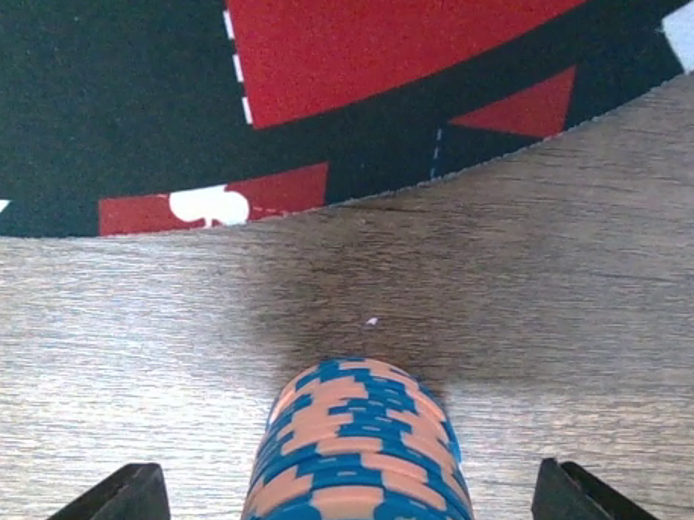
(1) Please determine how far apart the wooden tabletop seen at column 646, row 344 and the round mat seen at column 465, row 14 are. [inches] A rough figure will do. Return JSON.
Solution: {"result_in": 3}
(2) From this vantage point, how far off is the spot at pixel column 422, row 335 in inches? A rough figure will do. Return JSON.
Solution: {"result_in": 5}
(3) I want to know how far the round mat seen at column 465, row 14 is from the camera. [inches] A rough figure will do. Return JSON.
Solution: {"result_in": 4}
